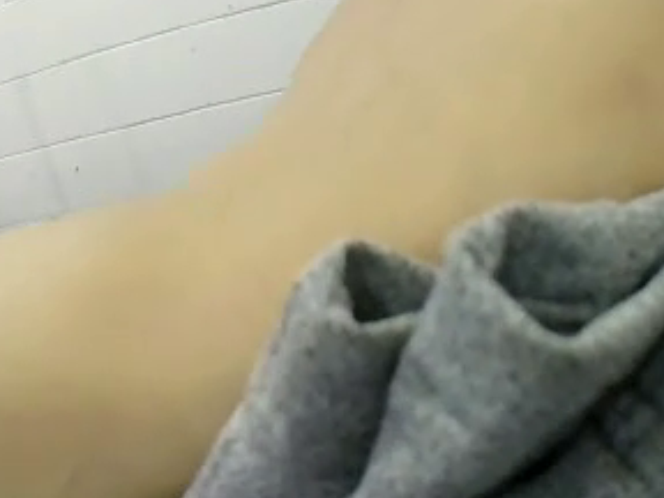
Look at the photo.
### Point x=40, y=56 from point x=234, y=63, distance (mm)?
535 mm

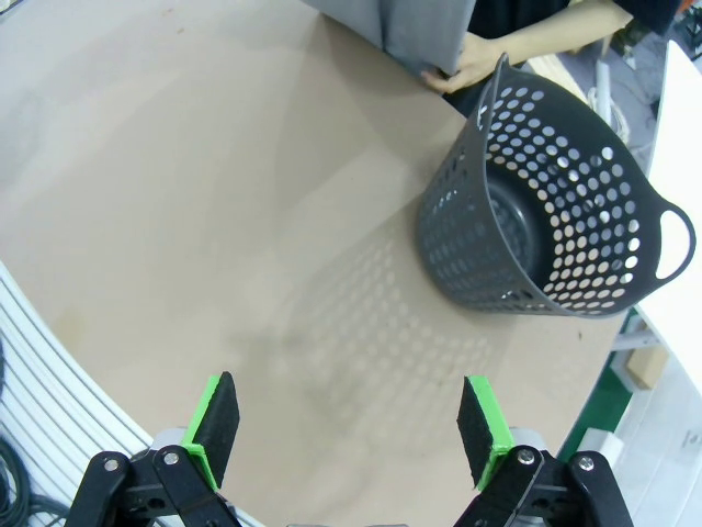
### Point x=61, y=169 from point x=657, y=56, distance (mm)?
3900 mm

